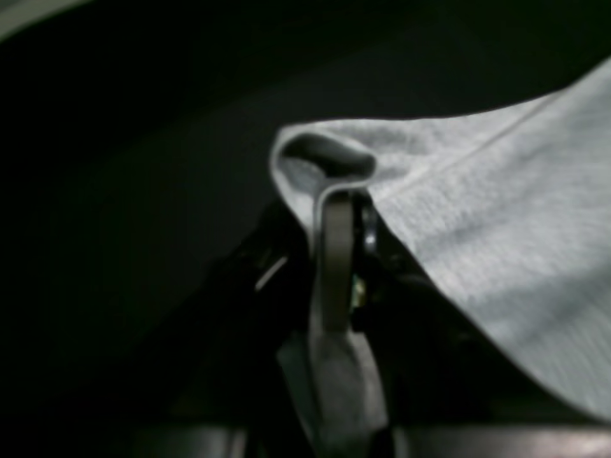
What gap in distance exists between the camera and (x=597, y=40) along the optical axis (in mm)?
211

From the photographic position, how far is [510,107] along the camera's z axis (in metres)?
0.195

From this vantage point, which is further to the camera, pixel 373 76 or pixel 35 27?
pixel 35 27

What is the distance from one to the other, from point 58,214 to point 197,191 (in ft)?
0.330

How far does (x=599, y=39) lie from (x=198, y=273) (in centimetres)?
29.4

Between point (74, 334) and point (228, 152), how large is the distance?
0.141 meters

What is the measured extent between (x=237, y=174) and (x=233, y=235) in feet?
0.140

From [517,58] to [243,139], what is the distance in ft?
0.622

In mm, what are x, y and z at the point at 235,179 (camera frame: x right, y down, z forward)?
(-45, -32, 227)

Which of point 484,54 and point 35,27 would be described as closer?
point 484,54

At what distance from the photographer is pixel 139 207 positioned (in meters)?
0.235

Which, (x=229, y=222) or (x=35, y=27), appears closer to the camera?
(x=229, y=222)

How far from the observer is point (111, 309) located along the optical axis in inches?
8.19

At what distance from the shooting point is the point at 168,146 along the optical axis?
9.85 inches

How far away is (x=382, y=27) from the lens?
0.253 m

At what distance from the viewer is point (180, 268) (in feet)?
0.685

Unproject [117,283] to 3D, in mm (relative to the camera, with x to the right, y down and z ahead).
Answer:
(-112, 33, 214)

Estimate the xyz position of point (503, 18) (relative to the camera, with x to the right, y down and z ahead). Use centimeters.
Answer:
(14.0, -14.9, 23.5)

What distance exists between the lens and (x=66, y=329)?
0.209 meters

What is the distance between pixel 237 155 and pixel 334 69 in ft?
0.306

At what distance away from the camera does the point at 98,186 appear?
24.9 centimetres
